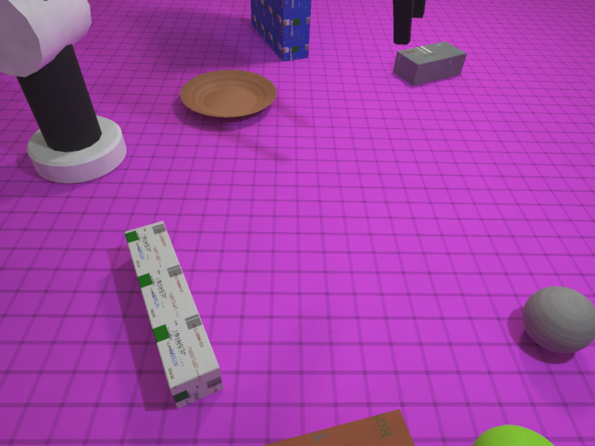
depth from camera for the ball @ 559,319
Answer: approximately 38 cm
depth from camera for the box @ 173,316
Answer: approximately 38 cm
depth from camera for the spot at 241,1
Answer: approximately 106 cm
